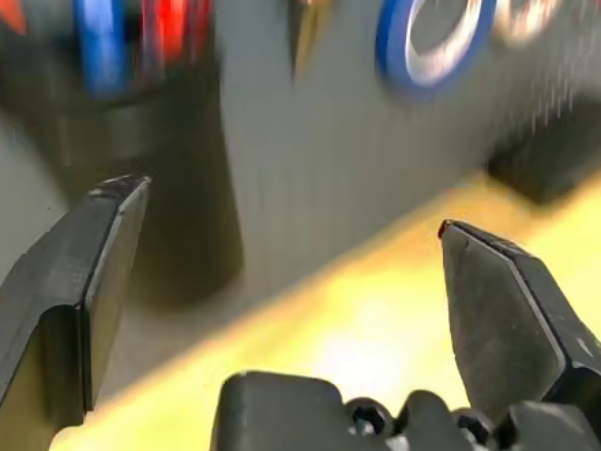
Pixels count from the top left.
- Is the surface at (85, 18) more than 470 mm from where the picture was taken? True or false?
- false
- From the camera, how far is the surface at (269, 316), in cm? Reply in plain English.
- The depth of the surface at (269, 316) is 44.0 cm.
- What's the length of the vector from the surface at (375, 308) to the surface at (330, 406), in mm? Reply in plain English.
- The direct distance between the surface at (375, 308) and the surface at (330, 406) works out to 418 mm.
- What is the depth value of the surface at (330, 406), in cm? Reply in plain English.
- The range from the camera to the surface at (330, 406) is 6.4 cm.
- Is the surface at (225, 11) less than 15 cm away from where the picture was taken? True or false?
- false
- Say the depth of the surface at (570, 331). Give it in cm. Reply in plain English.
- From where the picture was taken, the surface at (570, 331) is about 8.8 cm away.
